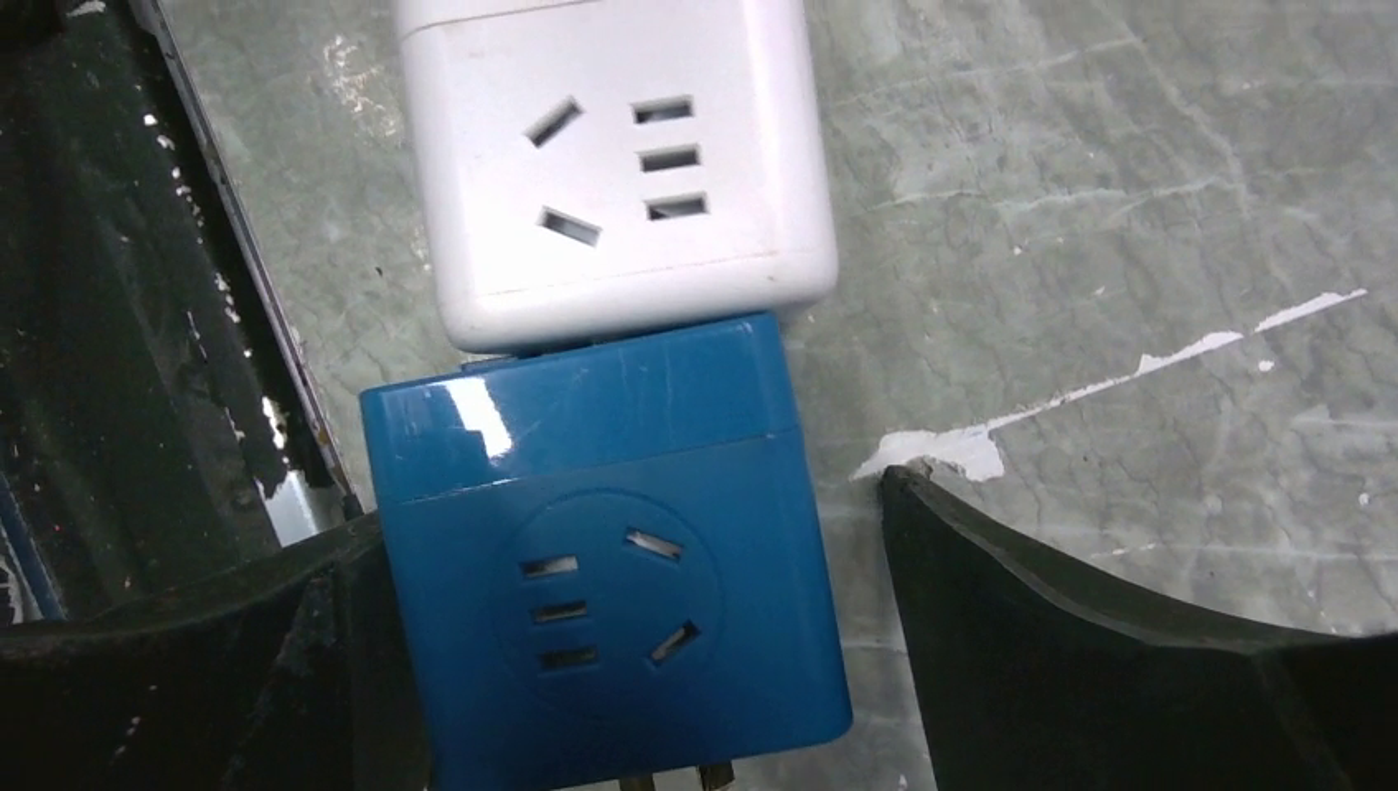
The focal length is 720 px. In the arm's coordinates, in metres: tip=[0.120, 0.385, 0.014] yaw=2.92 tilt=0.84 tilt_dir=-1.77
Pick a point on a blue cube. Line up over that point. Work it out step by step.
Blue cube: pixel (594, 477)
Going straight down, the gripper lands at: (684, 481)
Gap right in the image ≈ -0.007 m
Gap up in the image ≈ 0.010 m
Image right, in the arm's axes = (cos(yaw), sin(yaw)) = (cos(2.92), sin(2.92)) = (-0.976, 0.220)
Image up, in the arm's axes = (-sin(yaw), cos(yaw)) = (-0.220, -0.976)
Move = gap right × image right + gap up × image up = -0.007 × (-0.976, 0.220) + 0.010 × (-0.220, -0.976) = (0.005, -0.011) m
New position = tip + move = (0.120, 0.385) + (0.005, -0.011) = (0.125, 0.374) m
Length of the move = √(0.005² + (-0.011)²) = 0.012 m
Already lined up (within 0.02 m)? 0.012 < 0.02, so yes
